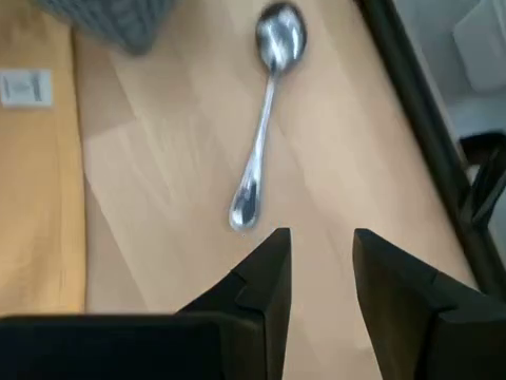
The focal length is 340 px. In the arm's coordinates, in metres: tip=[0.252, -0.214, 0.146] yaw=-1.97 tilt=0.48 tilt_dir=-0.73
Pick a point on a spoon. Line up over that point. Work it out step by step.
Spoon: at (280, 25)
Spot straight below the gripper: (265, 232)
Gap right in the image ≈ 0.008 m
Gap up in the image ≈ 0.155 m
Image right, in the arm's axes = (cos(yaw), sin(yaw)) = (cos(-1.97), sin(-1.97)) = (-0.389, -0.921)
Image up, in the arm's axes = (-sin(yaw), cos(yaw)) = (0.921, -0.389)
Move = gap right · image right + gap up · image up = 0.008 · (-0.389, -0.921) + 0.155 · (0.921, -0.389) = (0.140, -0.068) m
Goal = tip + move = (0.252, -0.214) + (0.140, -0.068) = (0.392, -0.282) m
Length of the move = √(0.140² + (-0.068)²) = 0.156 m
Lined up before the move (within 0.02 m)? 0.156 ≥ 0.02, so no
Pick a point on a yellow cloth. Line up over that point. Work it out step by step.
Yellow cloth: at (16, 165)
Spot straight below the gripper: (265, 232)
Gap right in the image ≈ -0.163 m
Gap up in the image ≈ 0.043 m
Image right, in the arm's axes = (cos(yaw), sin(yaw)) = (cos(-1.97), sin(-1.97)) = (-0.389, -0.921)
Image up, in the arm's axes = (-sin(yaw), cos(yaw)) = (0.921, -0.389)
Move = gap right · image right + gap up · image up = -0.163 · (-0.389, -0.921) + 0.043 · (0.921, -0.389) = (0.103, 0.133) m
Goal = tip + move = (0.252, -0.214) + (0.103, 0.133) = (0.355, -0.081) m
Length of the move = √(0.103² + 0.133²) = 0.168 m
Lined up before the move (within 0.02 m)? 0.168 ≥ 0.02, so no
